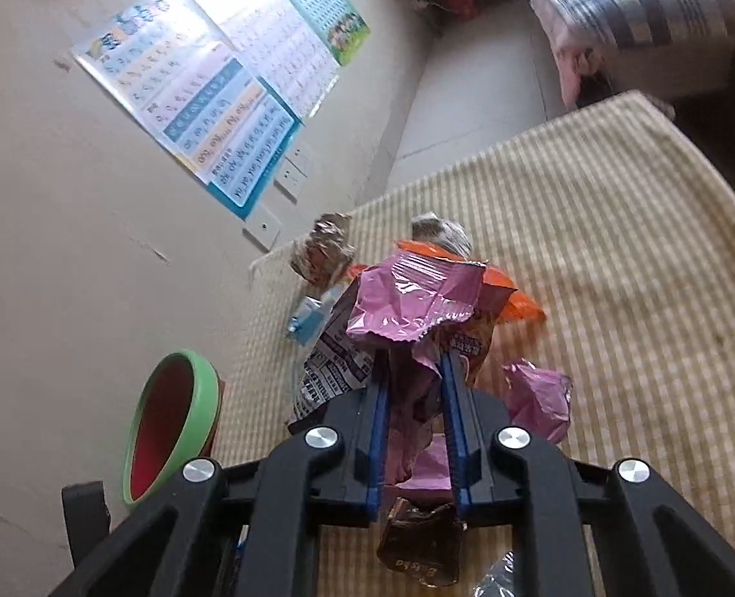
**Question:** Tell me the distance from the camera to the spot at (267, 373). Tell me briefly.
**Answer:** Close to 42.5 centimetres.

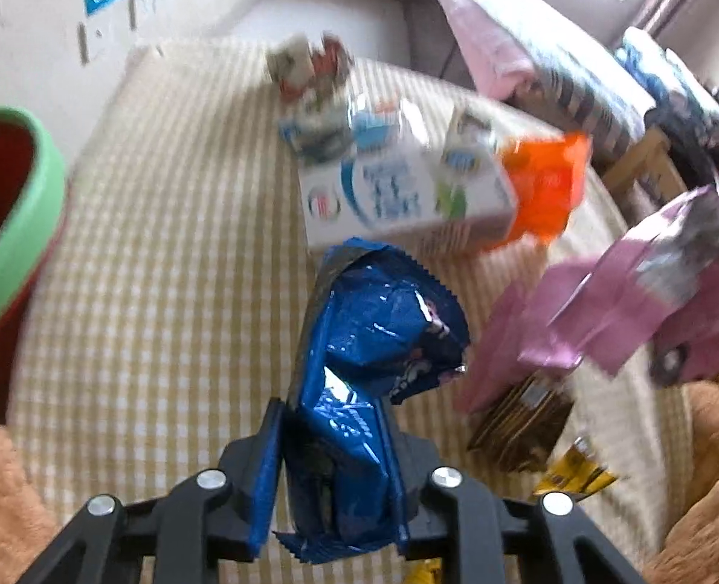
**Question:** Tell me the distance from the camera to the spot at (358, 121). Tell me briefly.
**Answer:** Close to 20.5 centimetres.

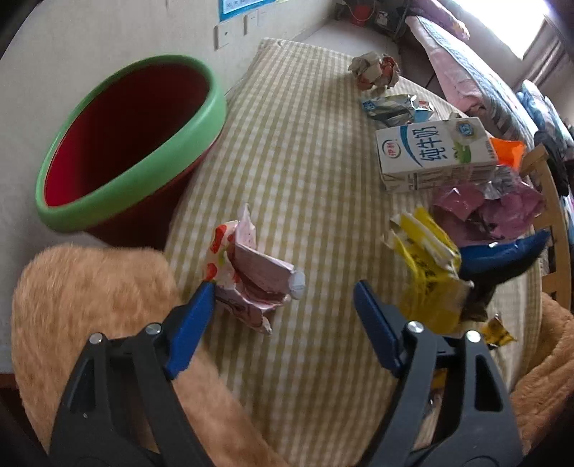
**Question:** Tell me the distance from the camera to the spot at (292, 344). Tell me briefly.
**Answer:** Close to 13.8 centimetres.

